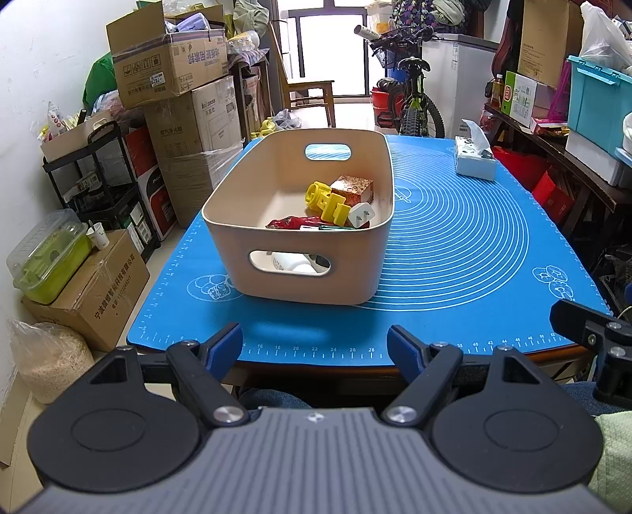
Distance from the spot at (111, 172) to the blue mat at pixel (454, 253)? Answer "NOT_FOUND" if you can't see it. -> 1.244 m
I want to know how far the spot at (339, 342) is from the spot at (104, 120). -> 1.085 m
